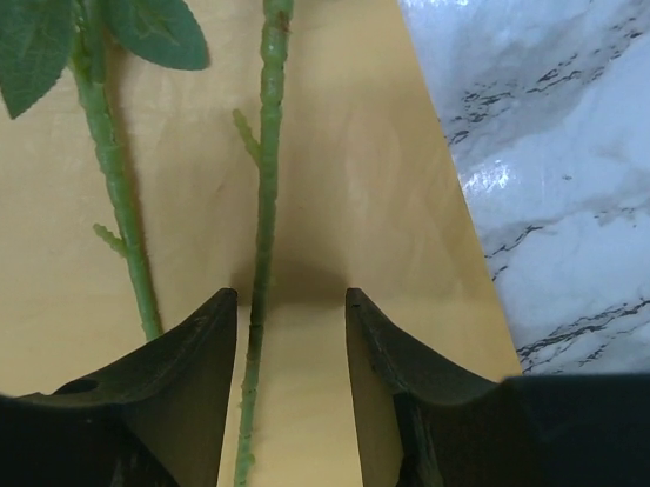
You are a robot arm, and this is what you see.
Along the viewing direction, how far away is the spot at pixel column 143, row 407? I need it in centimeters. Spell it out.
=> Six centimetres.
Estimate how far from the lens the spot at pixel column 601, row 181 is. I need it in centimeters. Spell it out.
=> Fifteen centimetres.
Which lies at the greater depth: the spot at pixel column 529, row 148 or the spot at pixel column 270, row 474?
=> The spot at pixel column 270, row 474.
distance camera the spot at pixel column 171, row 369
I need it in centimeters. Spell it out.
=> Eight centimetres.
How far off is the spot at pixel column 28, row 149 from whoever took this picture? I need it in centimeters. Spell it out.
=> Thirteen centimetres.
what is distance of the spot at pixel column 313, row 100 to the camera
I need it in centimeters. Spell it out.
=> Thirteen centimetres.
